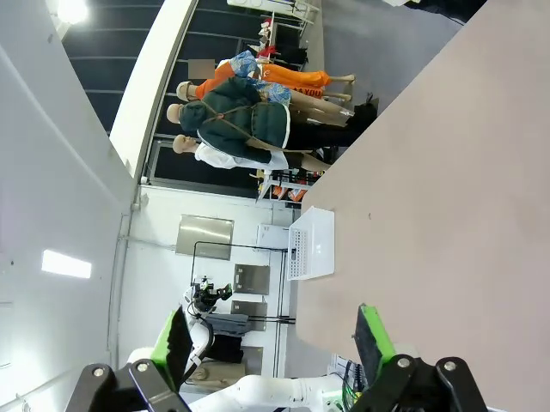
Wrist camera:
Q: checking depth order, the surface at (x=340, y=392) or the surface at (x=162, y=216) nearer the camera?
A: surface at (x=340, y=392)
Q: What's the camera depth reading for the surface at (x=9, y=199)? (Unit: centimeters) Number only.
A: 141
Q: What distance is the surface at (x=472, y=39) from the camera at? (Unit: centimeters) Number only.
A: 38
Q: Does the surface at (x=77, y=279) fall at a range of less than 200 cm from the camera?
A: No
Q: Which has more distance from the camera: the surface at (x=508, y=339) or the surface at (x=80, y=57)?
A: surface at (x=80, y=57)
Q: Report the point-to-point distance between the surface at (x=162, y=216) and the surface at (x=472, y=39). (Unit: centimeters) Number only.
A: 427
